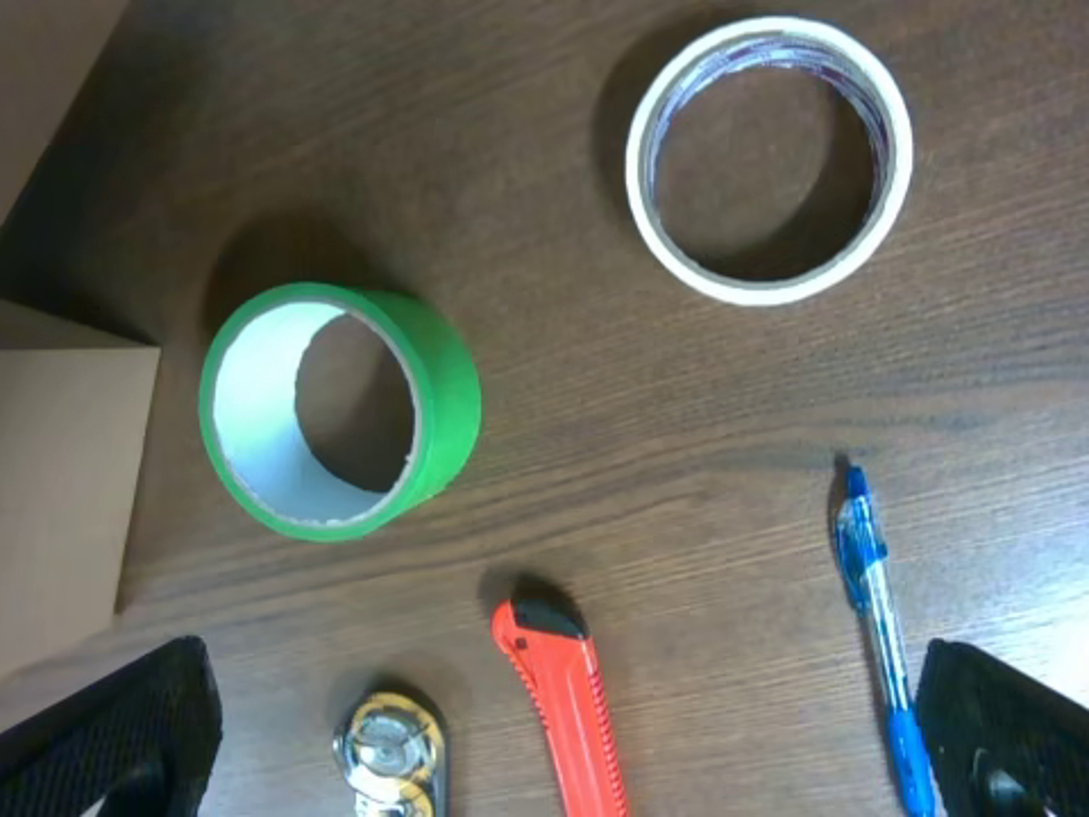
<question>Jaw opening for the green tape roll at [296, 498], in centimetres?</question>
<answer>9.8</answer>
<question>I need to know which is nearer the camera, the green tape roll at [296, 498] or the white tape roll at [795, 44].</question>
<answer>white tape roll</answer>
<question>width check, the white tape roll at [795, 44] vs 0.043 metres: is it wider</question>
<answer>yes</answer>
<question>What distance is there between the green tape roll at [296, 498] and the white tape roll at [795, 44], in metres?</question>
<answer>0.235</answer>
